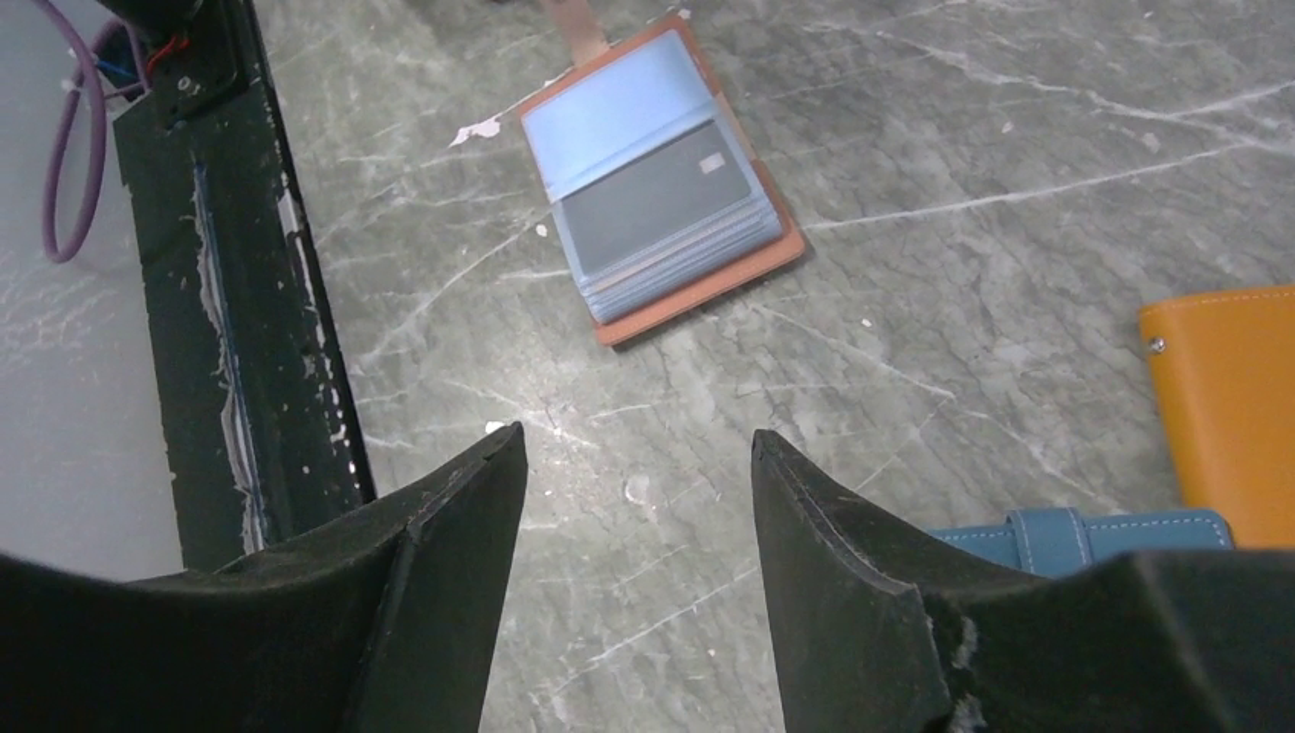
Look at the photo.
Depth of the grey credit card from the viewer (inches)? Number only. 12.2
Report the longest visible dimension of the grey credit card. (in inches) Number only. 3.3
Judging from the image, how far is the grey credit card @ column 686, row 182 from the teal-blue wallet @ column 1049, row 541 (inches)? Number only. 8.1
